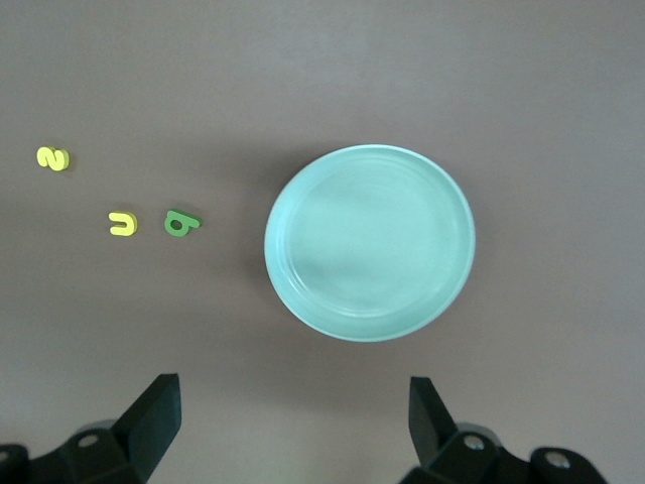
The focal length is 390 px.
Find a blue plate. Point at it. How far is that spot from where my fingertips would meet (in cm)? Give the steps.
Where the fingertips would meet: at (299, 385), depth ≈ 16.4 cm
Blue plate: at (370, 234), depth ≈ 38.8 cm
Ahead = object depth - fingertip depth = 38.8 - 16.4 = 22.4 cm
Right of the fingertips ≈ 5.6 cm
Down from the fingertips ≈ -6.9 cm
Distance = √(ahead² + right² + down²) = √(22.4² + 5.6² + (-6.9)²) = 24.1 cm
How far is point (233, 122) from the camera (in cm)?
35.7
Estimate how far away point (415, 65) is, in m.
0.339
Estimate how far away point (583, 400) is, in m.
0.454
